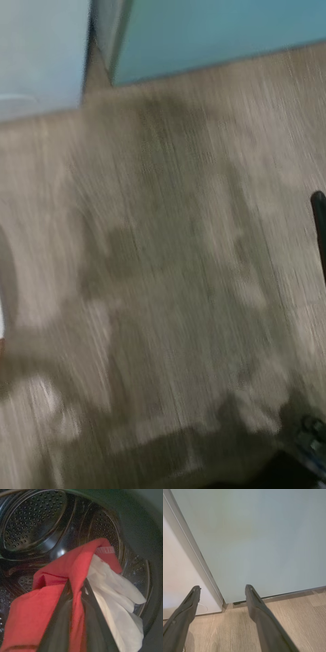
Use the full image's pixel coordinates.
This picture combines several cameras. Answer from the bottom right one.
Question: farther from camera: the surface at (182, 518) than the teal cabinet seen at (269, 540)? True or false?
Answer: False.

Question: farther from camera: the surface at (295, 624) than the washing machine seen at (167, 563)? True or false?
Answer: True.

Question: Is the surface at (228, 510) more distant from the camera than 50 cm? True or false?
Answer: False.

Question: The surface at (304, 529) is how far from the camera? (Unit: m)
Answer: 0.309 m, roughly.

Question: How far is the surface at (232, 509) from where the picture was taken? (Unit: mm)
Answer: It's about 240 mm away.

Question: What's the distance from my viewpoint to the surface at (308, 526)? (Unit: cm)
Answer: Roughly 30.6 cm.

